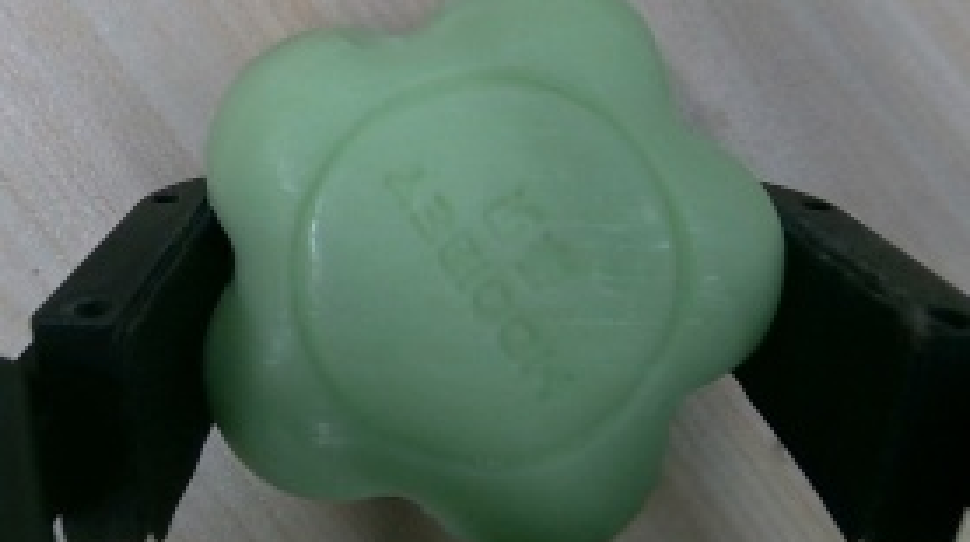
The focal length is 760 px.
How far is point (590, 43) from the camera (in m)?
0.074
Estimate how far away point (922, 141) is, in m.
0.117
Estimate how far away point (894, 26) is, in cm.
11.6
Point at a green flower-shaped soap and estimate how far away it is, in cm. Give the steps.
Position in the image: (509, 246)
Edge pixels: (239, 264), (779, 264)
Apparent size = 779 - 239 = 540 px
Real size: about 5.4 cm
Distance = focal length * real size / apparent size = 760 * 5.4 / 540 = 7.6 cm
